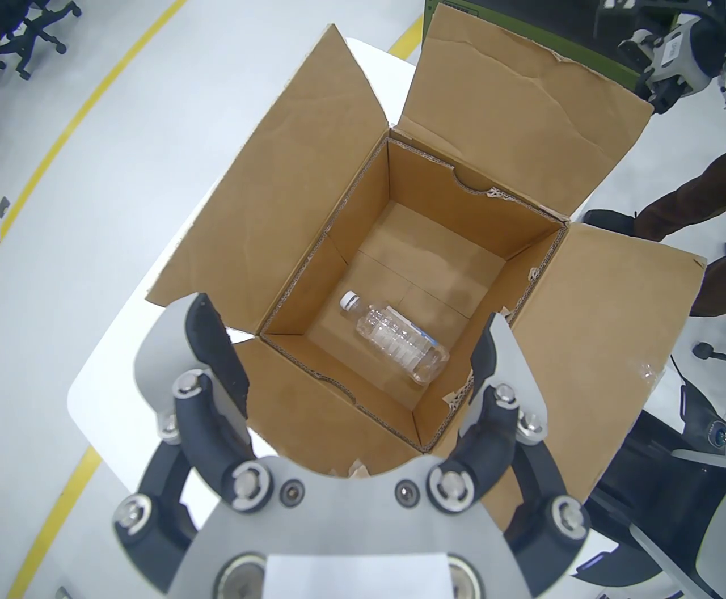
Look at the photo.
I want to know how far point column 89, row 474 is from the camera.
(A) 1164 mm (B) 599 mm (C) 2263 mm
(A) 1164 mm

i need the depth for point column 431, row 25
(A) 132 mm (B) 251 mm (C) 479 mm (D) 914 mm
(B) 251 mm

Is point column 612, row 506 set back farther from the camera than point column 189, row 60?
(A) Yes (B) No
(B) No

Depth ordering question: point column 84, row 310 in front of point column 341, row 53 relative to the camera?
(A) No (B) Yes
(A) No

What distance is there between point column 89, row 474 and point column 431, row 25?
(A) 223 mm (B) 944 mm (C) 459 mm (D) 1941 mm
(D) 1941 mm

